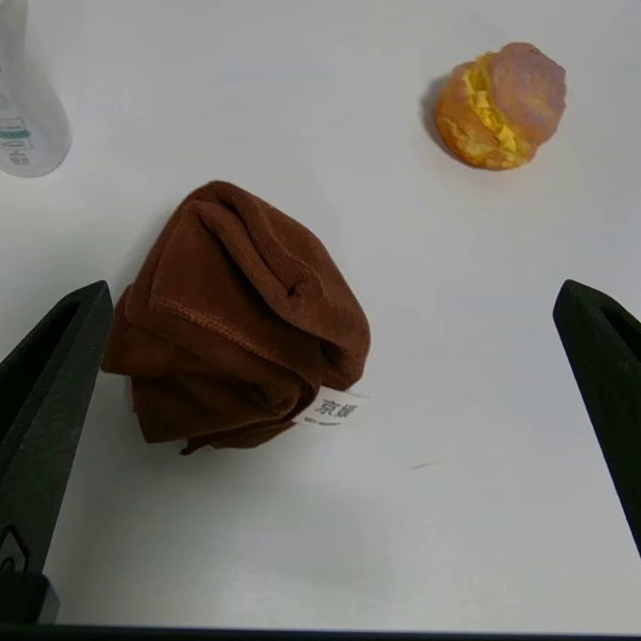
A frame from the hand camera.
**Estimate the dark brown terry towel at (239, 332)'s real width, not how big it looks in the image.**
103 mm

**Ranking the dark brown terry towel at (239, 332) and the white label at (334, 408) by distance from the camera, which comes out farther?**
the white label

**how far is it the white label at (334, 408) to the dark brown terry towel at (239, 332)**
70 mm

